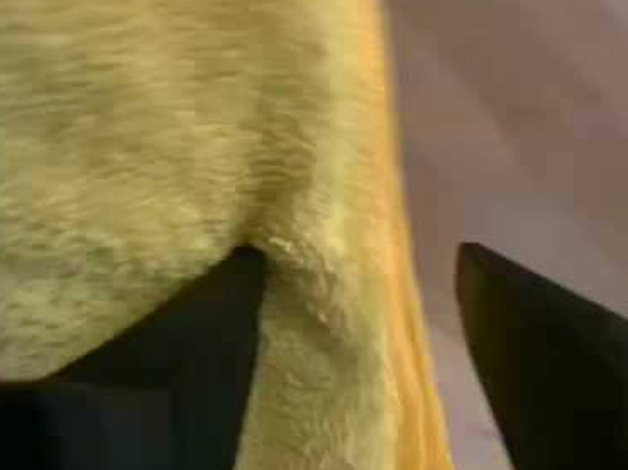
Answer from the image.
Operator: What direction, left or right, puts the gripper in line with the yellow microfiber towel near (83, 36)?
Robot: Left.
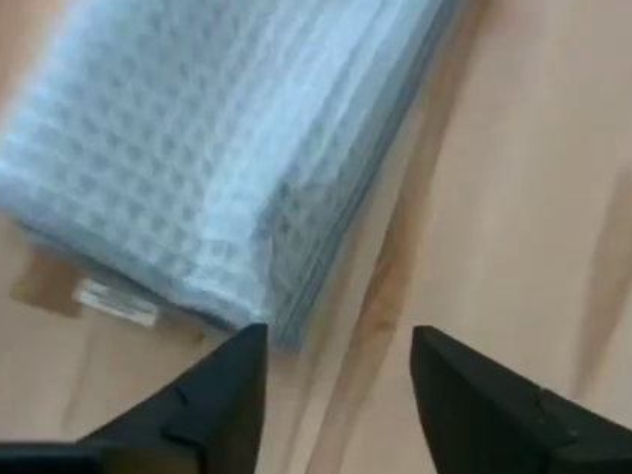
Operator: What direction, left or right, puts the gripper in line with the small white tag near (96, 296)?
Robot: Left.
